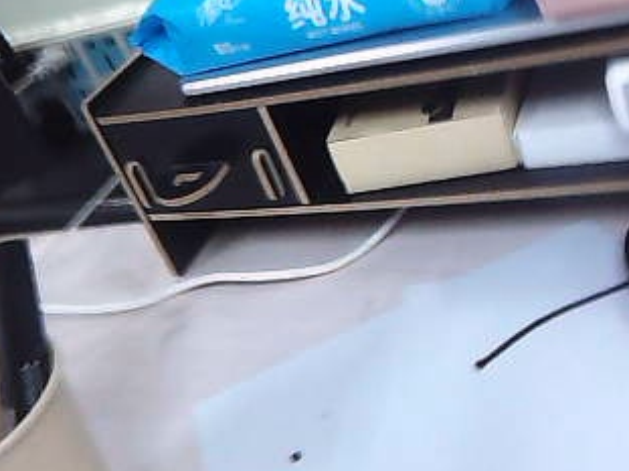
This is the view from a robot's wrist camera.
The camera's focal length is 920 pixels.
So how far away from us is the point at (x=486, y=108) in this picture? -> 416 millimeters.
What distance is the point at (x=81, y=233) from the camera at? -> 640 millimeters.
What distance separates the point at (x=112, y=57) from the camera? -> 720 millimeters.
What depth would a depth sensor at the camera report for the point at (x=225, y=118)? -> 454 millimeters.
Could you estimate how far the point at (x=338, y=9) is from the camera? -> 400 millimeters.
